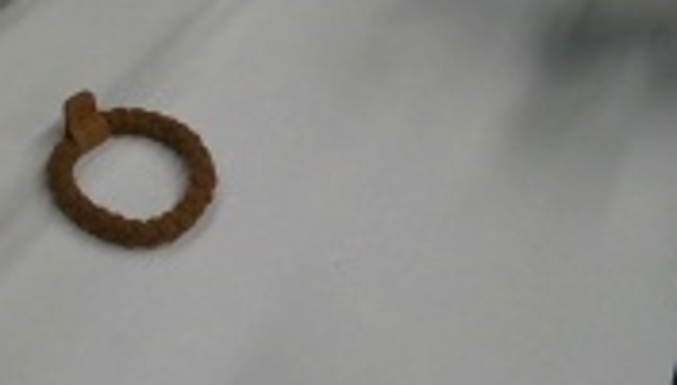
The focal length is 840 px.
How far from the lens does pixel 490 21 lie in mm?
377

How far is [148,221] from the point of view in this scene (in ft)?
0.789

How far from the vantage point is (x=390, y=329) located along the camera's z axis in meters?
0.250

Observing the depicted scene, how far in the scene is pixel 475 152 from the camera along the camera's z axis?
315mm

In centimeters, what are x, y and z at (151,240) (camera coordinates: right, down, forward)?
(-5.5, 1.4, 23.9)

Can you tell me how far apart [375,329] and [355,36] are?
0.140 m

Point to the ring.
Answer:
(132, 171)

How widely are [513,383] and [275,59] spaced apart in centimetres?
14.6

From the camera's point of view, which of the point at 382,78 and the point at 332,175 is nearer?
the point at 332,175

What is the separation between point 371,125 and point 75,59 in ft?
0.359

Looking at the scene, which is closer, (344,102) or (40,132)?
(40,132)

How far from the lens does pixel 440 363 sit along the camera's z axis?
246 mm

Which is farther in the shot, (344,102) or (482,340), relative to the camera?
(344,102)

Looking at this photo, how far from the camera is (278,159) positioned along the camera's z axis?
0.933 feet

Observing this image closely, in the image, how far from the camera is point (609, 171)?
32.8 centimetres

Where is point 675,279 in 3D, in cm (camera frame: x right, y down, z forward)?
(10.9, 2.9, 29.8)

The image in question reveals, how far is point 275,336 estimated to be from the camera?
236 mm

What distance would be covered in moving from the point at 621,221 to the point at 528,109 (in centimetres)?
5.7
